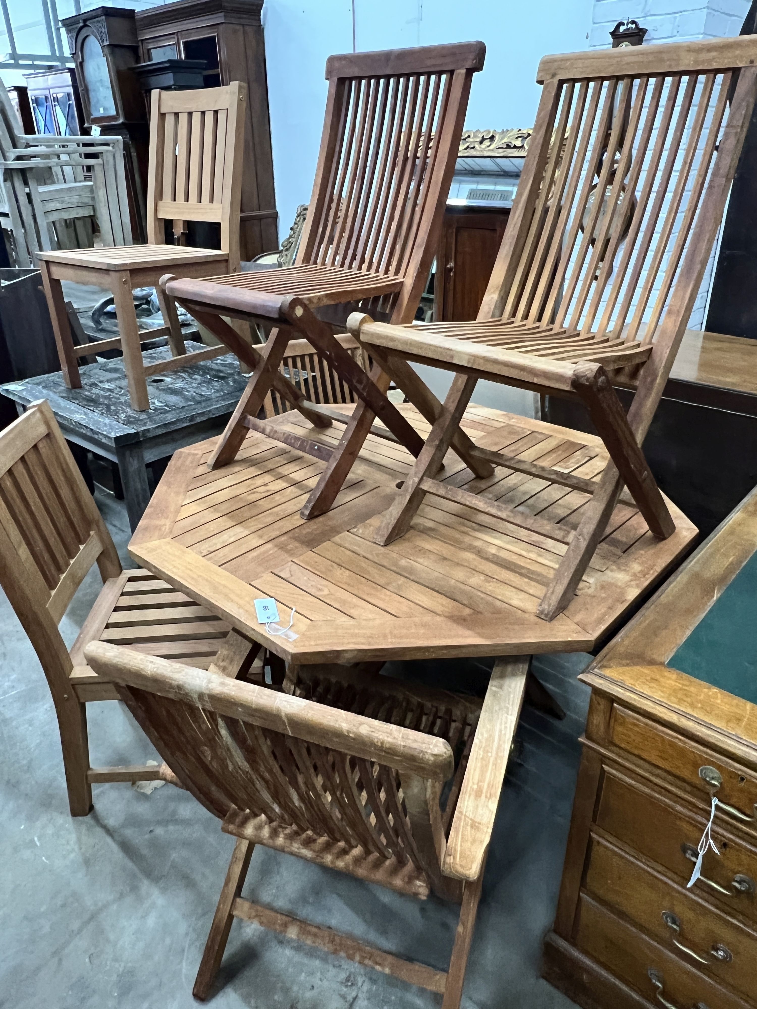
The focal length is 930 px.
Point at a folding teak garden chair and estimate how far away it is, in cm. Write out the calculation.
Location: (351, 244)
Edges: (303, 511), (428, 47)
Apparent span = sqrt((428 - 303)^2 + (511 - 47)^2) = 481 px
Real span ≈ 94.3 cm
Distance from the camera = focal length * real span / apparent span = 930 * 94.3 / 481 = 182.3 cm
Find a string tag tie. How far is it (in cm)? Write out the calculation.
Location: (705, 846)
Edges: (690, 888), (716, 796)
Apparent span = sqrt((716 - 690)^2 + (888 - 796)^2) = 96 px
Real span ≈ 12.0 cm
Distance from the camera = focal length * real span / apparent span = 930 * 12.0 / 96 = 116.2 cm
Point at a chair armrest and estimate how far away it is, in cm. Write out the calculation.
Location: (486, 771)
Edges: (457, 878), (518, 656)
Apparent span = sqrt((518 - 457)^2 + (878 - 656)^2) = 230 px
Real span ≈ 30.0 cm
Distance from the camera = focal length * real span / apparent span = 930 * 30.0 / 230 = 121.3 cm
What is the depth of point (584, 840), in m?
1.325
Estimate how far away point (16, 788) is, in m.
1.840
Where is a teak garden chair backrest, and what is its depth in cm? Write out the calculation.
Location: (292, 760)
Edges: (86, 654), (440, 823)
Apparent span = sqrt((440 - 86)^2 + (823 - 654)^2) = 392 px
Real span ≈ 45.9 cm
Distance from the camera = focal length * real span / apparent span = 930 * 45.9 / 392 = 108.9 cm
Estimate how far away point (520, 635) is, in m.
1.355
